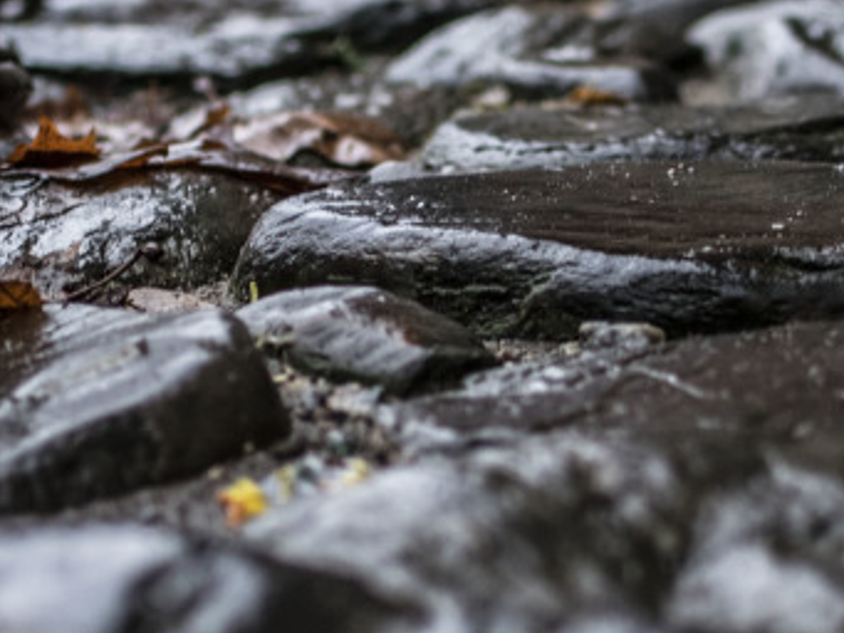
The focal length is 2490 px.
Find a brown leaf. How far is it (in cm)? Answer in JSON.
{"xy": [318, 137], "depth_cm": 80.4}
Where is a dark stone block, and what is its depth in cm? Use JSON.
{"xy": [714, 246], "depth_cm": 64.4}
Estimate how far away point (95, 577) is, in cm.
46.7
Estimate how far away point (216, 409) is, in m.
0.559
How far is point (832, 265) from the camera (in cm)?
63.8
